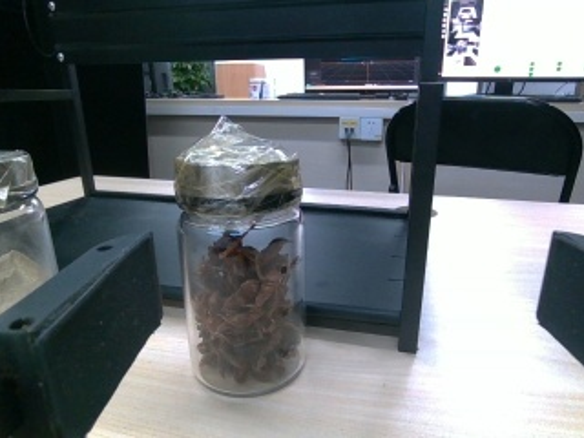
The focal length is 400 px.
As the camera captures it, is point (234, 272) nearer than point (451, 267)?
Yes

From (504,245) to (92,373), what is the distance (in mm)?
434

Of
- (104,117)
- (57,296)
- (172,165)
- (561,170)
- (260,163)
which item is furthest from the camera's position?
(172,165)

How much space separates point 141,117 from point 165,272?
5.145 ft

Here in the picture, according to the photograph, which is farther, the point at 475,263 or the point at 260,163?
the point at 475,263

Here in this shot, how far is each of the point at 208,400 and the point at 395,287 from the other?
0.160 m

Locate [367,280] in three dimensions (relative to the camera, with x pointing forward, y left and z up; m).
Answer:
(0.317, -0.061, -0.049)

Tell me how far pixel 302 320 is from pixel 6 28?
206.6 cm

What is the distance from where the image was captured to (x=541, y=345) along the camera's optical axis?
0.811 ft

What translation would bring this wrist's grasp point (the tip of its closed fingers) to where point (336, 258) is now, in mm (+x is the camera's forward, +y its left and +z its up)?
(249, -26, -29)

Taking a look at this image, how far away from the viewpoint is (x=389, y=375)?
0.228 meters

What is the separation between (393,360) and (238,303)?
106mm

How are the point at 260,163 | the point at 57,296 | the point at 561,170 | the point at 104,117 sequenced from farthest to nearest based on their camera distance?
the point at 104,117, the point at 561,170, the point at 260,163, the point at 57,296

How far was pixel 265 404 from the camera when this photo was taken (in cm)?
21.1

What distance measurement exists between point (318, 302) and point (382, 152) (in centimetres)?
156.3

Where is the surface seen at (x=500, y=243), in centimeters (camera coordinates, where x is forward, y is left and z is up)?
(41.8, -22.7, -2.7)

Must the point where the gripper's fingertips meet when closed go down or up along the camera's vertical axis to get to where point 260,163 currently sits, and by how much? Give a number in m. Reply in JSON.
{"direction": "up", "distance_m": 0.033}

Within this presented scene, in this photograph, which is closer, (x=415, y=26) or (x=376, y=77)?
(x=415, y=26)

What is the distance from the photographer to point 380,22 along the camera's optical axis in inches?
14.76

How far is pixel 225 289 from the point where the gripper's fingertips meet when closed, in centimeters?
10.6

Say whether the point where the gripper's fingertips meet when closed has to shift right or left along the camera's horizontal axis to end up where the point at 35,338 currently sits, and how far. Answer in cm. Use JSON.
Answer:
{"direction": "left", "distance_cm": 5.1}

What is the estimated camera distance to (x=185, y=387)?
225 mm

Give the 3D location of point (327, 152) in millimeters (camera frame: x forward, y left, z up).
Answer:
(1821, -165, 305)

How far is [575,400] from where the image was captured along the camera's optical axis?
20.2 cm

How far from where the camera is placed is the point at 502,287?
0.326 meters

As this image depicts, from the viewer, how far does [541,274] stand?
1.140 ft

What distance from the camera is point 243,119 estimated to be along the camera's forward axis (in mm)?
1901
